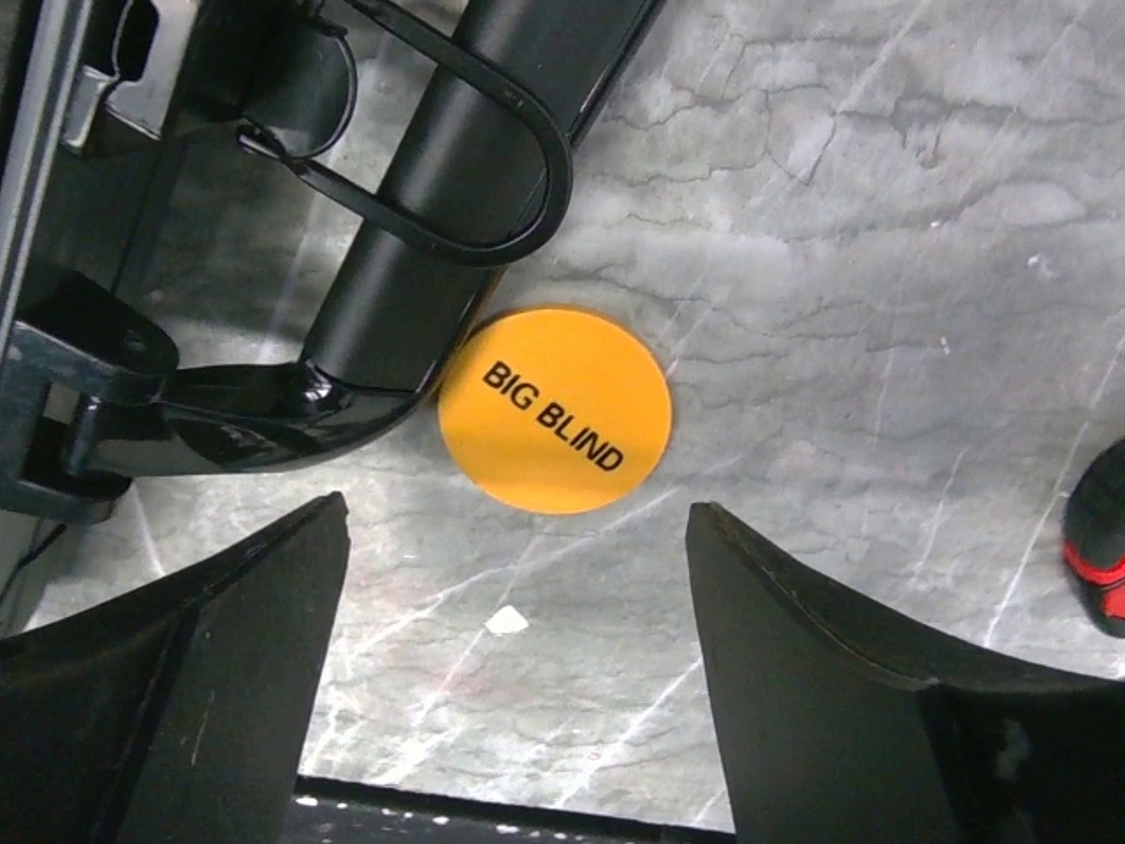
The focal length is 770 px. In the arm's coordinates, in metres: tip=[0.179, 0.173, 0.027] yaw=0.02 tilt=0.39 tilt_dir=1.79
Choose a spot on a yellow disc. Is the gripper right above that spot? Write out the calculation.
Yellow disc: pixel (558, 412)
Spot straight below the gripper: (523, 466)
Error right in the picture ≈ 0.007 m
Error up in the picture ≈ 0.013 m
Picture right, in the arm's axes = (cos(yaw), sin(yaw)) = (cos(0.02), sin(0.02)) = (1.000, 0.020)
Picture up, in the arm's axes = (-sin(yaw), cos(yaw)) = (-0.020, 1.000)
Move = error right · picture right + error up · picture up = 0.007 · (1.000, 0.020) + 0.013 · (-0.020, 1.000) = (0.007, 0.013) m
Goal = tip + move = (0.179, 0.173) + (0.007, 0.013) = (0.186, 0.186) m
Length of the move = √(0.007² + 0.013²) = 0.015 m
Lined up (within 0.02 m)? 0.015 < 0.02, so yes
